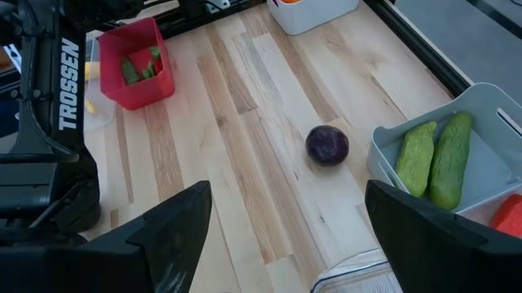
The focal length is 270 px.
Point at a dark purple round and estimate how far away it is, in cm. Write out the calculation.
Position in the image: (327, 139)
Endpoints: (306, 145), (348, 145)
Apparent size = 348 - 306 = 42 px
Real size ≈ 6.3 cm
Distance from the camera = focal length × real size / apparent size = 270 × 6.3 / 42 = 40.5 cm
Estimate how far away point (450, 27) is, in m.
1.646
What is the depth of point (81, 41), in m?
0.282
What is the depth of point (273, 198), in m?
0.418
